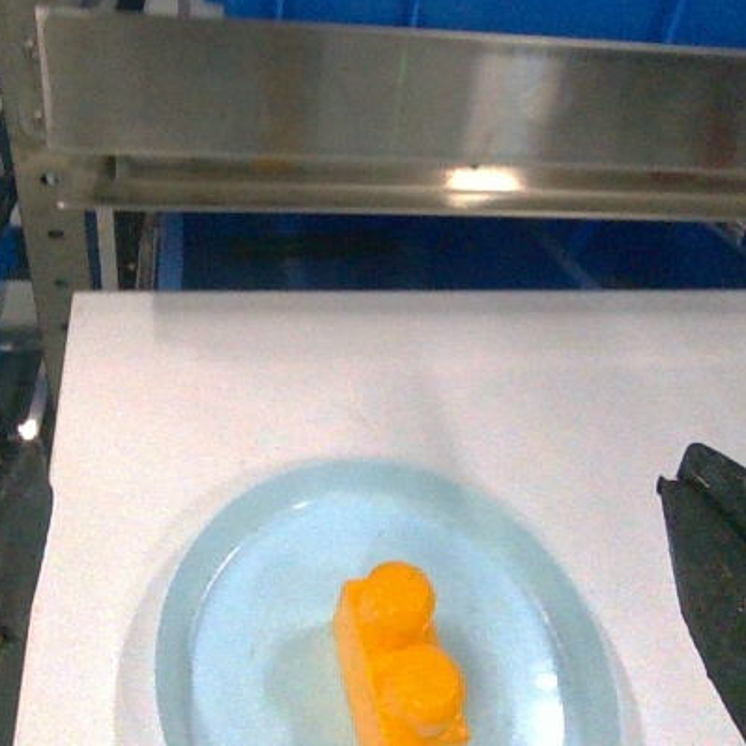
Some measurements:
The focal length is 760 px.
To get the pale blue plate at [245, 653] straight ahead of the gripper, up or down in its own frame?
down

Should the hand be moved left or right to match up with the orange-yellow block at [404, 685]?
right

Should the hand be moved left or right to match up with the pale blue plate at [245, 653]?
left

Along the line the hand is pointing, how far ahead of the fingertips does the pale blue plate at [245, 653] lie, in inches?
4.6 in

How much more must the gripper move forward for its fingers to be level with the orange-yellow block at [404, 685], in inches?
3.0 in

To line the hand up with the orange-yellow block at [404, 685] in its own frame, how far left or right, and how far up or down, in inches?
1.2 in to the right; 6.3 in down

